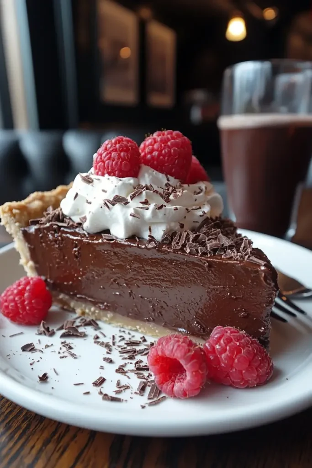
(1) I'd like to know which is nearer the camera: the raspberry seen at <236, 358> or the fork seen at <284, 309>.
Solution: the raspberry
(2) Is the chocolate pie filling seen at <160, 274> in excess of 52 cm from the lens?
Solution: no
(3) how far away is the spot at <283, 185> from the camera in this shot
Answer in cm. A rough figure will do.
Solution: 32 cm
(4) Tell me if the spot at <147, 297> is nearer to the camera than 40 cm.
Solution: yes
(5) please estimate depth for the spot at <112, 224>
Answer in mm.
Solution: 232 mm
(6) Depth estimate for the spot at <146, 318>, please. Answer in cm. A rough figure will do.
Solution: 23 cm
